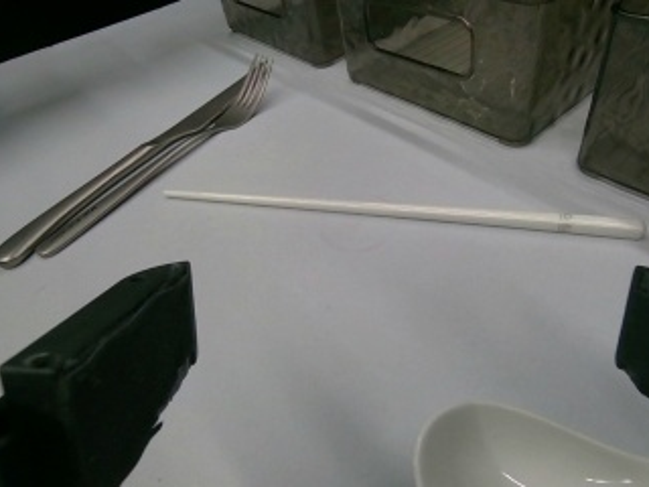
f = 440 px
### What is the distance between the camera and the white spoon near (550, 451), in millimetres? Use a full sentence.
The distance from the camera to the white spoon near (550, 451) is 122 mm.

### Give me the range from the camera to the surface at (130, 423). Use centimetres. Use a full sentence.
The surface at (130, 423) appears at a camera distance of 6.8 cm.

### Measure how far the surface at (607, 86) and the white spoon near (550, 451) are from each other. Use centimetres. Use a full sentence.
The distance of the surface at (607, 86) from the white spoon near (550, 451) is about 15.1 cm.

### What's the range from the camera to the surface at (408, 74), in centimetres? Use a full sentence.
In camera coordinates, the surface at (408, 74) has a depth of 26.9 cm.

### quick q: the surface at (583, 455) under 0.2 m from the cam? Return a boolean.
True

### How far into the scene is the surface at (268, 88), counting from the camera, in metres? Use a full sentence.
The distance from the camera to the surface at (268, 88) is 0.340 m.

